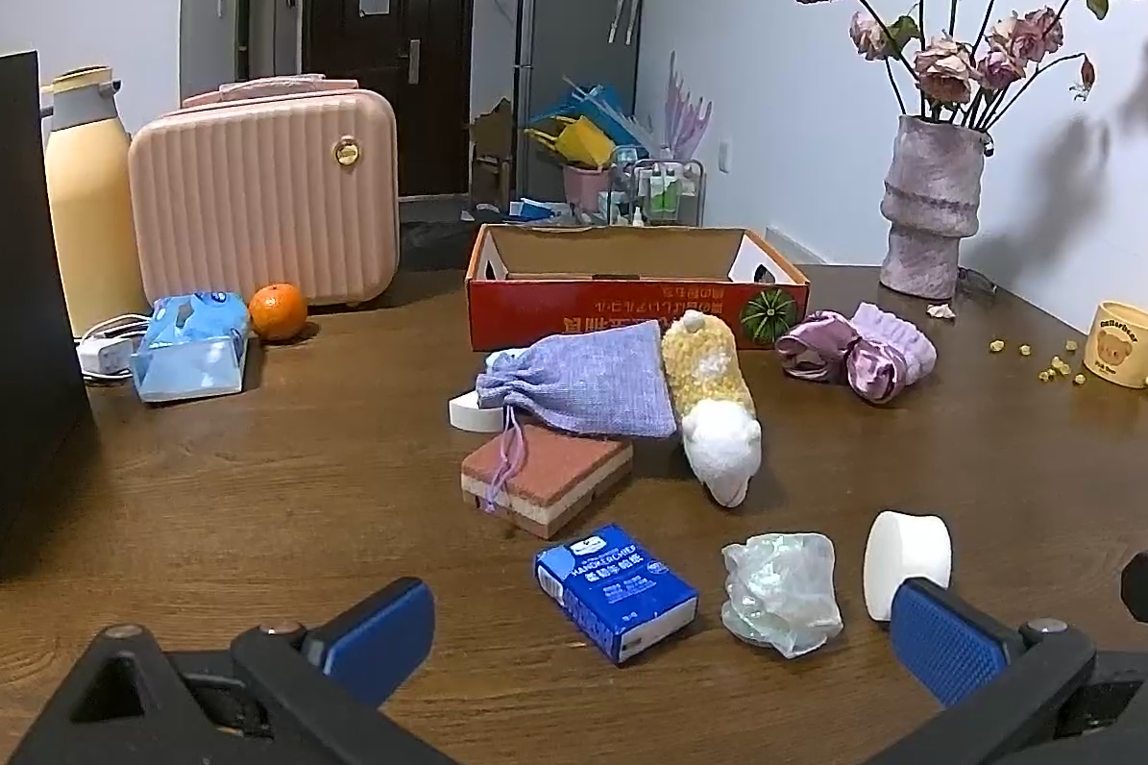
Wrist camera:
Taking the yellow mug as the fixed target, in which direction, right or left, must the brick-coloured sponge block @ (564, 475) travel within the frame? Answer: Right
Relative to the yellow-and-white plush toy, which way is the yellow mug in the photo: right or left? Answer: Right
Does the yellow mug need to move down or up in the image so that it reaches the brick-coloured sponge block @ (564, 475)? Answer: Down
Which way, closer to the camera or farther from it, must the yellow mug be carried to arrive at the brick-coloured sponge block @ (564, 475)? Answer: Closer
